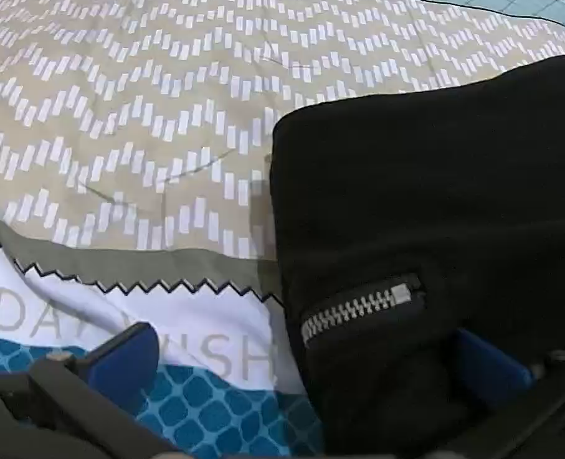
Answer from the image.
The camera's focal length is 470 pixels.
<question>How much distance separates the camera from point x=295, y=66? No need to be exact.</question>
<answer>Roughly 27 centimeters from the viewpoint.</answer>
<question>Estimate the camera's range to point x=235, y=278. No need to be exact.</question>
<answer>Point x=235, y=278 sits about 19 centimeters away.</answer>
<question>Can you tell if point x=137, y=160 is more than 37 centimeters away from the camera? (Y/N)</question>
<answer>N</answer>
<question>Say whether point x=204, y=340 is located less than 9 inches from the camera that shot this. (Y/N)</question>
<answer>Y</answer>
